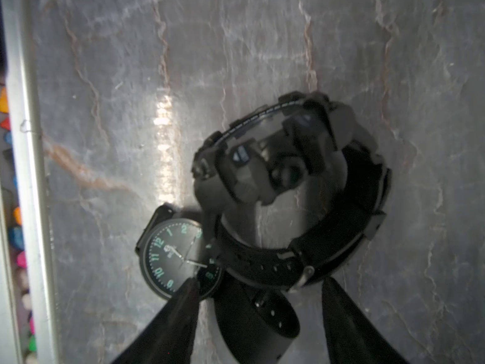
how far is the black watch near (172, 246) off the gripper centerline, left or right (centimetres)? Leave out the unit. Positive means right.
-3.9
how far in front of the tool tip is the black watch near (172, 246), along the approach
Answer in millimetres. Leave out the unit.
7
